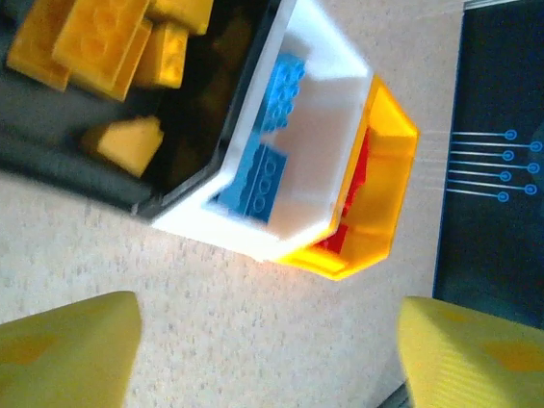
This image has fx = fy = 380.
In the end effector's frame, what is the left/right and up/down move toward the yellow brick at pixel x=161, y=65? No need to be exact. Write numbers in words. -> Sixty-four millimetres left / thirty-one millimetres up
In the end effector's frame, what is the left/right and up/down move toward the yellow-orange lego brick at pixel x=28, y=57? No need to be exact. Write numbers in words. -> One hundred twenty millimetres left / forty-two millimetres up
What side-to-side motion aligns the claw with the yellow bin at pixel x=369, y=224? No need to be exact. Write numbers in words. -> One hundred six millimetres right
